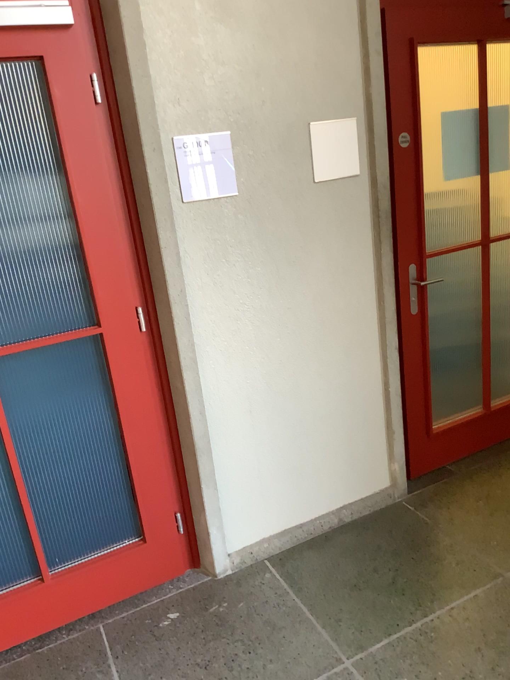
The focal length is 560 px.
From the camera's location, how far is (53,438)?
1980 millimetres

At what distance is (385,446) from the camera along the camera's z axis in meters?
2.63

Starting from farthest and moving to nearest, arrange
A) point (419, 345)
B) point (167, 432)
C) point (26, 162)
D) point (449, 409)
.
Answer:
1. point (449, 409)
2. point (419, 345)
3. point (167, 432)
4. point (26, 162)

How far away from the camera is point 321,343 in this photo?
2.35m

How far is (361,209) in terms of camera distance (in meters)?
2.32

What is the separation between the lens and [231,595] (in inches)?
86.7

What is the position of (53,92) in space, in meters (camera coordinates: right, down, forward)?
(-0.63, -0.76, 1.78)

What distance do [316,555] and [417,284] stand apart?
1.27m

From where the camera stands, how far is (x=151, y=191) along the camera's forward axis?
6.25ft

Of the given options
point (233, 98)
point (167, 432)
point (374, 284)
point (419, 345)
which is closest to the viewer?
point (233, 98)

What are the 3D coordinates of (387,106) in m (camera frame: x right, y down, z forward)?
(0.55, -0.93, 2.32)

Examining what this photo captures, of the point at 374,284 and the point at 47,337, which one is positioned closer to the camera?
the point at 47,337

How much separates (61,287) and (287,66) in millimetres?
1125

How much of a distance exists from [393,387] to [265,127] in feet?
4.15

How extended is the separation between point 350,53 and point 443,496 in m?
1.96

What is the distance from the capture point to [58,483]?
202 centimetres

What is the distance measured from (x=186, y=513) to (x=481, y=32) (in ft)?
7.86

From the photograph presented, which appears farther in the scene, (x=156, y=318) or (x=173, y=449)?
(x=173, y=449)

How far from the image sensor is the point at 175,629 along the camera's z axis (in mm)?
2059

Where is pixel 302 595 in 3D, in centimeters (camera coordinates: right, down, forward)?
(19, 100, 215)

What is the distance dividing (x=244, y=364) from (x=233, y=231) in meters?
0.52

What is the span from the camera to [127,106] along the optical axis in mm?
1816

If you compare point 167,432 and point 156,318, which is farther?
point 167,432
